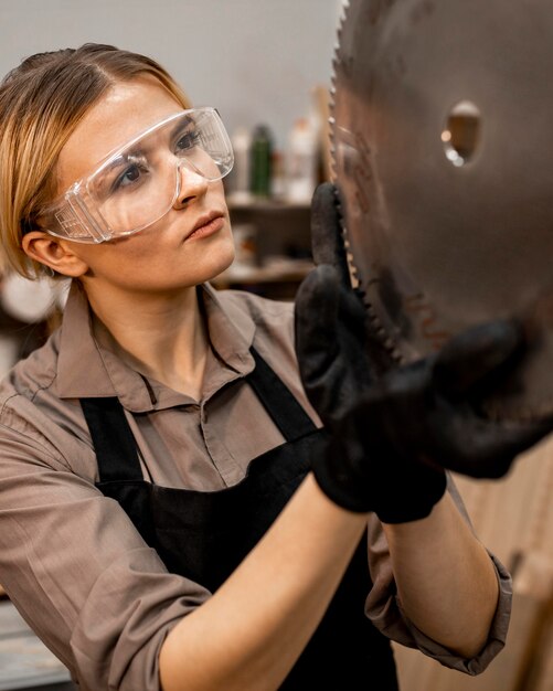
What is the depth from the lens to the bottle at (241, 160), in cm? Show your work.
Edges: (241, 127), (238, 202)
True span parallel to the image plane: about 35.5 cm
Apparent span = sqrt((241 - 238)^2 + (202 - 127)^2) = 75 px
Focal length: about 830 px
Depth = focal length * true span / apparent span = 830 * 35.5 / 75 = 392.9 cm
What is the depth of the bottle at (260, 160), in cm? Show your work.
Edges: (263, 124), (260, 197)
True span parallel to the image plane: about 34.2 cm
Apparent span = sqrt((263 - 260)^2 + (197 - 124)^2) = 73 px
Depth = focal length * true span / apparent span = 830 * 34.2 / 73 = 388.8 cm
